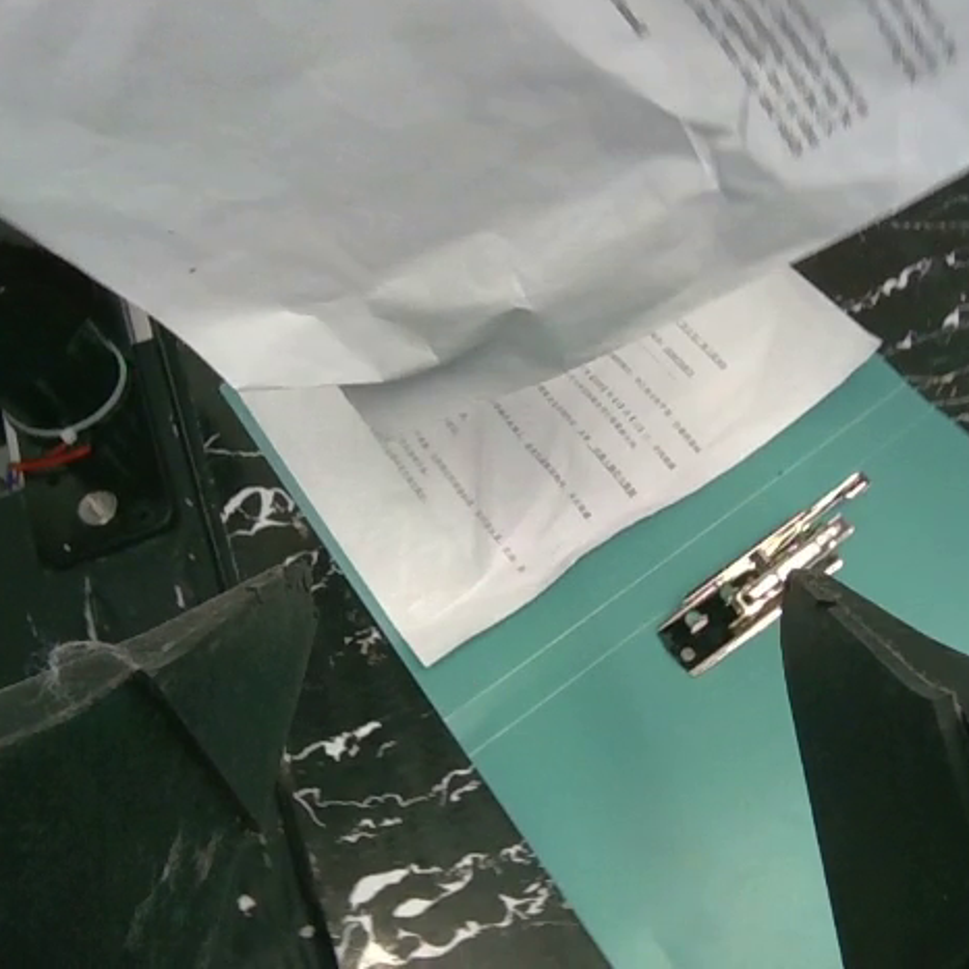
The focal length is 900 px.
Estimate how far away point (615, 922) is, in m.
0.376
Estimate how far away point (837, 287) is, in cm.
53.0
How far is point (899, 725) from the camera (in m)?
0.094
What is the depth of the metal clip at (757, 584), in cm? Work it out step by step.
Physical span ~ 11.3 cm
Edges: (673, 654), (840, 517)
Span in the image = sqrt((840 - 673)**2 + (654 - 517)**2) = 216 px
Distance from the camera = focal length * physical span / span in the image = 900 * 11.3 / 216 = 47.1 cm
